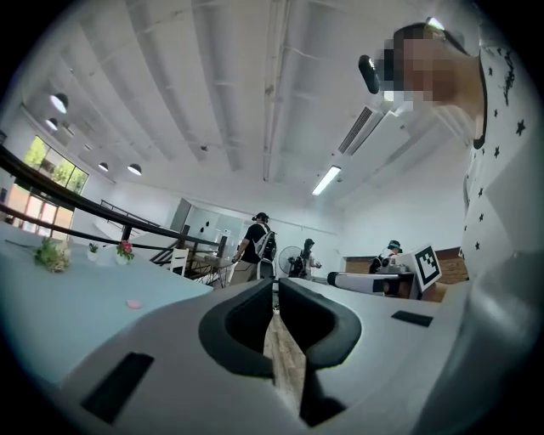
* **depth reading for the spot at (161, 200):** 13.4 ft
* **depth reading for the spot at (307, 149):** 9.2 ft
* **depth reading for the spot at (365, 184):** 10.0 ft
